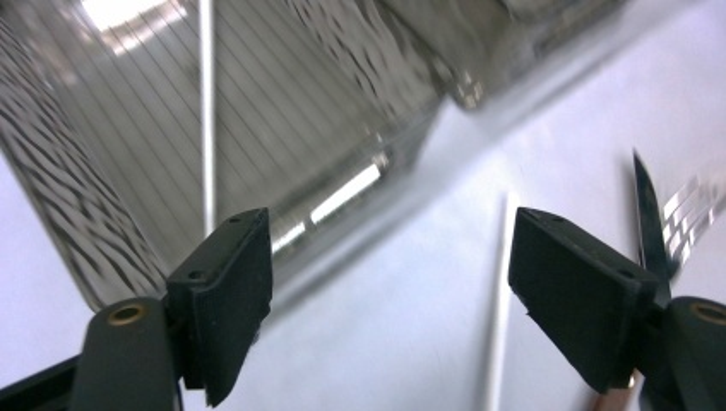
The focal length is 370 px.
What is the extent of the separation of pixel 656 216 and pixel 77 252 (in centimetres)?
27.7

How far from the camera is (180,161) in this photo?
0.692 feet

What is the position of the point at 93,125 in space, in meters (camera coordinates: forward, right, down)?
(0.215, -0.157, -0.047)

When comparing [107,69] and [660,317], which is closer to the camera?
[660,317]

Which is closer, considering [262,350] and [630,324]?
[630,324]

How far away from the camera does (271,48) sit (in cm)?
23.6

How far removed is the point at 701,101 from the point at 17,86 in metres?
0.391

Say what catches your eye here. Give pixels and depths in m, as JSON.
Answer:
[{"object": "white chopstick", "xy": [206, 110], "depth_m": 0.221}]

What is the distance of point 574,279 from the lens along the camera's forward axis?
7.7cm

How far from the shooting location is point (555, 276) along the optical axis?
8.3 cm

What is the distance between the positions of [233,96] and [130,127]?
0.061 m

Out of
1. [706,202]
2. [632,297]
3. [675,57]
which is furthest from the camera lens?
[675,57]

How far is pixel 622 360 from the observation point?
0.223 feet

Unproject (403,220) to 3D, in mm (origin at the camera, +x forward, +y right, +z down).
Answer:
(208, 22, 8)

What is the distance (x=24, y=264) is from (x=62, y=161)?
0.073 m

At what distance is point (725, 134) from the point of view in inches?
9.17

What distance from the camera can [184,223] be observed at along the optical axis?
0.200m

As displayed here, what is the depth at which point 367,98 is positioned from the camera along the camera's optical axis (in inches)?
8.94
